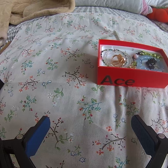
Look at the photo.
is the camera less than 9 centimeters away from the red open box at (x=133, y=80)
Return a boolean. False
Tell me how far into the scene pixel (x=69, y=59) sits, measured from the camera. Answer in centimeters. 24.9
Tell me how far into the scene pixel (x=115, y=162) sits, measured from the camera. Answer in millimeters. 110
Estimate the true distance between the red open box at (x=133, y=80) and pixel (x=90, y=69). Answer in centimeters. 10.4
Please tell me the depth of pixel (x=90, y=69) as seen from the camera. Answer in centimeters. 22.7
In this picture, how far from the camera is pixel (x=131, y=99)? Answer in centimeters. 17.8
